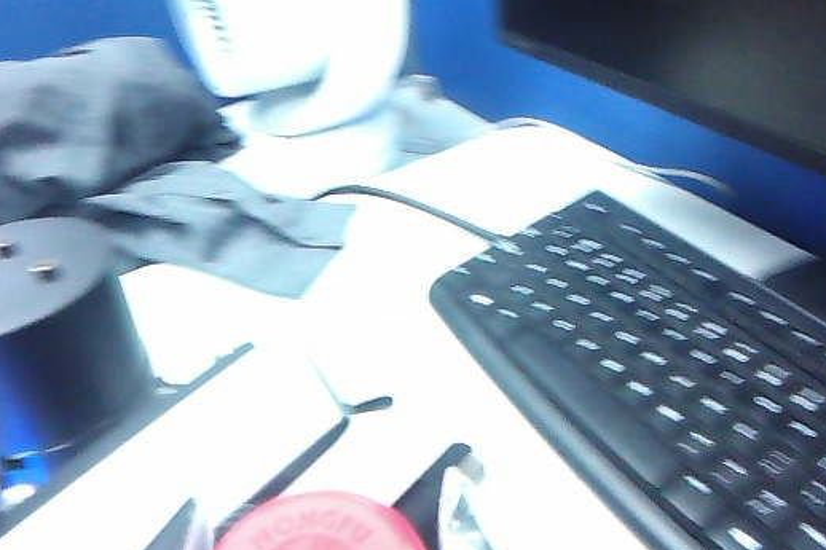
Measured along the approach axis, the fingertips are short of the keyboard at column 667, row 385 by 21.1 cm.
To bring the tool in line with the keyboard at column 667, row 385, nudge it right.
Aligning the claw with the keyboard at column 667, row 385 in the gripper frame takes 14.4 cm to the right and 17.9 cm down.
